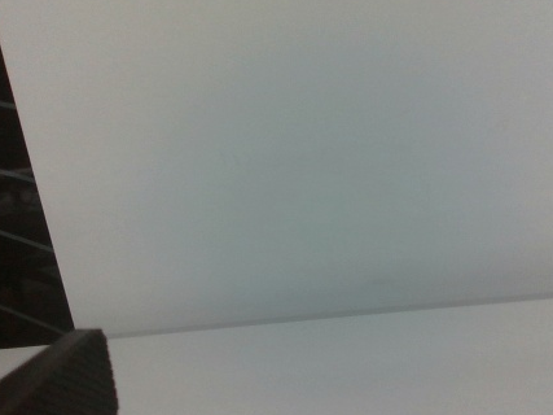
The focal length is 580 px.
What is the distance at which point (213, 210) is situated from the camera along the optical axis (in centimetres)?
63.3

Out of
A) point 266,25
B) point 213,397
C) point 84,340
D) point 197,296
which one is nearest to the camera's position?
point 84,340

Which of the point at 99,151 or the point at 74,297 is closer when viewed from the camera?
the point at 99,151

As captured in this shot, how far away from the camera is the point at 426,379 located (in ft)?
1.617

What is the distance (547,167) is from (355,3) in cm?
26.5

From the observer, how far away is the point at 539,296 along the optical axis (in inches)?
25.65

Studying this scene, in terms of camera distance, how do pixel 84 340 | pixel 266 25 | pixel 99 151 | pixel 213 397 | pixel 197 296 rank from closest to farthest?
pixel 84 340 < pixel 213 397 < pixel 266 25 < pixel 99 151 < pixel 197 296

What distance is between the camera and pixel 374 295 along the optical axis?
658 millimetres

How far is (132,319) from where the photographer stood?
67.4 centimetres

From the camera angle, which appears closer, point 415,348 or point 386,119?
point 415,348

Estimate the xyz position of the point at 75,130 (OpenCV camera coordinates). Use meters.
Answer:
(-0.201, -0.077, 0.611)

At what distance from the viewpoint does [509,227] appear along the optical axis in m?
0.629

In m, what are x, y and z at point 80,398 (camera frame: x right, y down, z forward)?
(-0.035, 0.034, 0.108)

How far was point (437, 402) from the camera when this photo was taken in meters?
0.463

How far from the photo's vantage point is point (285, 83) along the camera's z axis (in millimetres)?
590

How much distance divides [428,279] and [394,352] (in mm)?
138

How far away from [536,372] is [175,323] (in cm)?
38.7

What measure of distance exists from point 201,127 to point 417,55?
22.9 cm

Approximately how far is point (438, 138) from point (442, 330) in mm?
197

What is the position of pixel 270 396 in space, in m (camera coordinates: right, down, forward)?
(-0.005, 0.162, 0.503)

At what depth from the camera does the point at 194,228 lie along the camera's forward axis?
0.640 metres

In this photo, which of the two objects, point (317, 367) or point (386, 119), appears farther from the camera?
point (386, 119)

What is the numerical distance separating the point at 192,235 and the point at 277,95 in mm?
177
